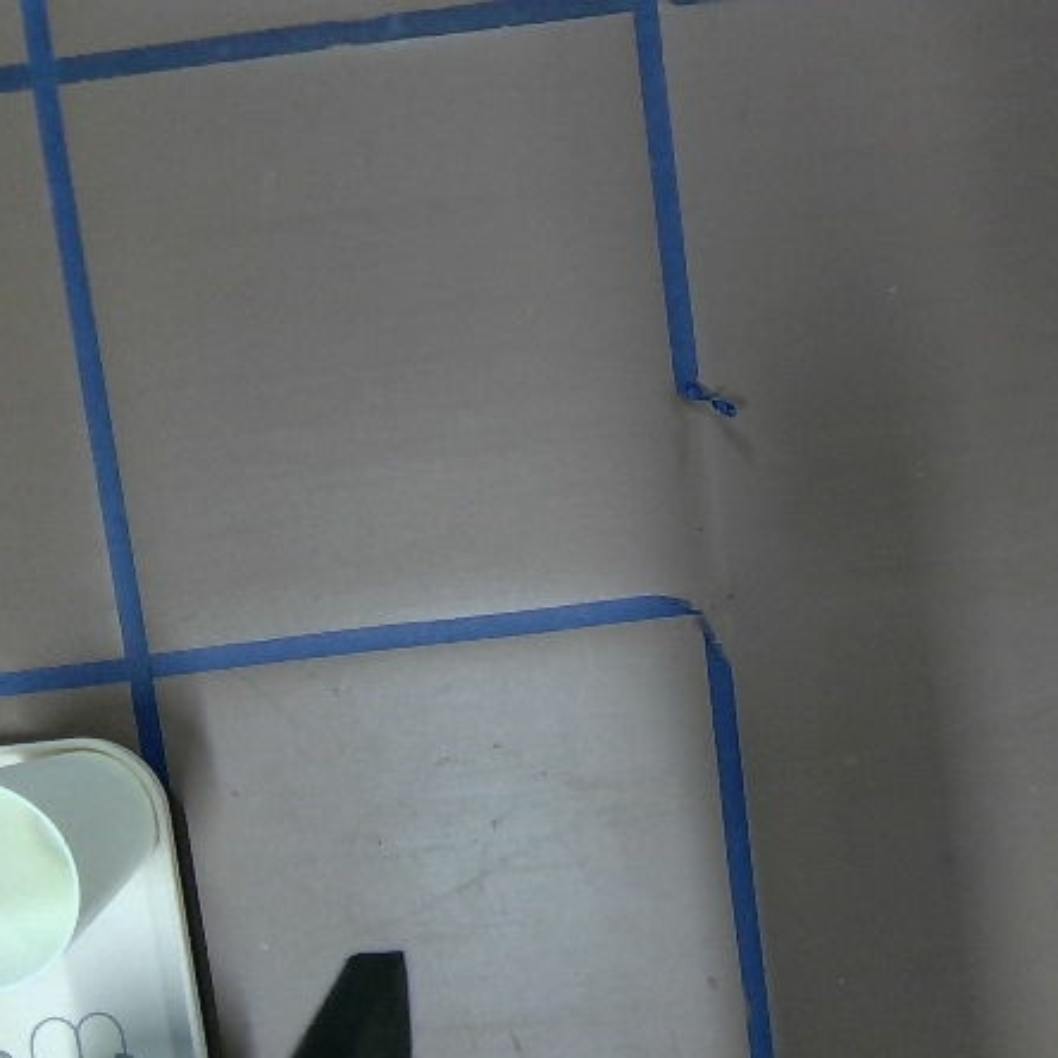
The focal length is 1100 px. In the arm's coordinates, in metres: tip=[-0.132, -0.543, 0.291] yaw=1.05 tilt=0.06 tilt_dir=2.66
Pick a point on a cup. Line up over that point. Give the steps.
Cup: pixel (15, 851)
Going straight down, the gripper lands at: (709, 678)
Offset right in the picture ≈ -0.293 m
Offset up in the picture ≈ -0.069 m
Picture right, in the arm's axes = (cos(yaw), sin(yaw)) = (cos(1.05), sin(1.05)) = (0.498, 0.867)
Picture up, in the arm's axes = (-sin(yaw), cos(yaw)) = (-0.867, 0.498)
Move = offset right × picture right + offset up × picture up = -0.293 × (0.498, 0.867) + (-0.069) × (-0.867, 0.498) = (-0.086, -0.288) m
New position = tip + move = (-0.132, -0.543) + (-0.086, -0.288) = (-0.218, -0.831) m
Distance to move = √((-0.086)² + (-0.288)²) = 0.301 m
Lined up before the move (within 0.02 m)? 0.301 ≥ 0.02, so no
